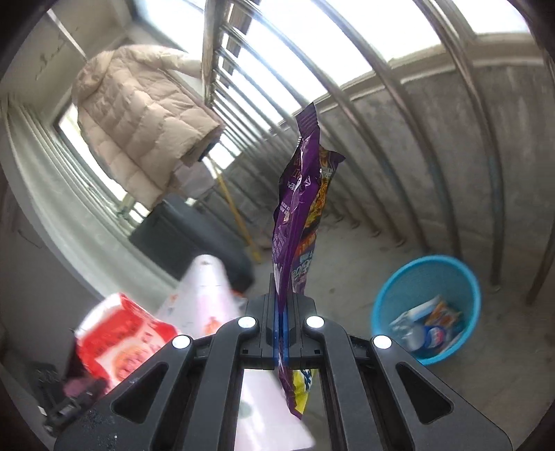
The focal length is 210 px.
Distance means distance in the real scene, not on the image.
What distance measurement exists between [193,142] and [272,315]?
82.9 cm

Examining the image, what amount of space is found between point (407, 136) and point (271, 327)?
0.626m

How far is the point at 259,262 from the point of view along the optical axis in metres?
1.472

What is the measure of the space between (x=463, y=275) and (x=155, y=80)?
1299 mm

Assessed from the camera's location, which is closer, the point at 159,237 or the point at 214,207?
the point at 159,237

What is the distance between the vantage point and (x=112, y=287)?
833 millimetres

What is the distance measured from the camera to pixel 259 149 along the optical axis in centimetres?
136.6

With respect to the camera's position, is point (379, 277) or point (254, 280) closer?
point (379, 277)

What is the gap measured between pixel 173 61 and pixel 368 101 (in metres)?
0.927

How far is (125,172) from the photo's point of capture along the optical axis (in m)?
0.753

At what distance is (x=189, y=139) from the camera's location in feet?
2.392

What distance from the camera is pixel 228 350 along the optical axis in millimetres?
63

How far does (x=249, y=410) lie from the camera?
0.194 m

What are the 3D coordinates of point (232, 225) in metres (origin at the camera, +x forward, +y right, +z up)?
(1.723, -0.417, 0.023)

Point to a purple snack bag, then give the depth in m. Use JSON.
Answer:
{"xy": [298, 208], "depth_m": 0.089}

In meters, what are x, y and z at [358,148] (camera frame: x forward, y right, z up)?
(0.701, 0.271, 0.288)

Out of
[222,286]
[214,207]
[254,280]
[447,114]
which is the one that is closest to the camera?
[447,114]

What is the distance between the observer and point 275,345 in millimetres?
74
